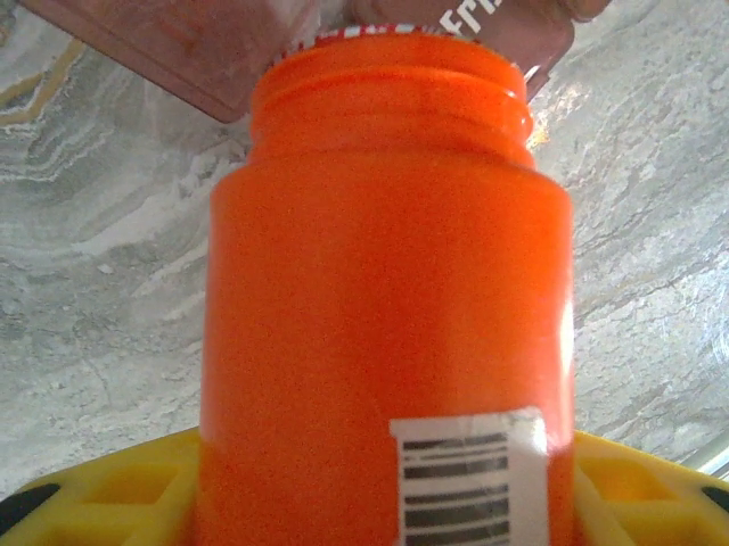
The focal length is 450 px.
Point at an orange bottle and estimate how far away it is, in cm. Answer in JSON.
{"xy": [388, 363], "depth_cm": 5.2}
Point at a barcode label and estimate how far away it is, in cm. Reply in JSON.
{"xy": [472, 471], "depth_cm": 5.2}
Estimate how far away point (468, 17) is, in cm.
8.7
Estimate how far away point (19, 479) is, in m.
0.13
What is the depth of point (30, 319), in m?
0.11
